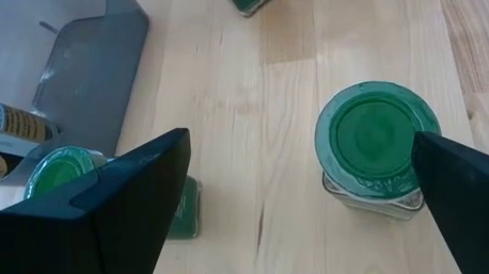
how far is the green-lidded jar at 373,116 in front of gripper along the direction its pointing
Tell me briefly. 2 cm.
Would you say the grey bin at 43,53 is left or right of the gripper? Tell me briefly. Confirmed: left.
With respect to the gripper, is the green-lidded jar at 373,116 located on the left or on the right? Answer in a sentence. Pretty sure it's right.
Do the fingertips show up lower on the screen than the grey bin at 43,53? Yes.
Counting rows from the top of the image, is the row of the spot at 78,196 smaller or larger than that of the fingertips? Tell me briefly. The row number is larger for the spot at 78,196.
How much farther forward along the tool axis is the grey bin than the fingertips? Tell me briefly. About 25 cm.
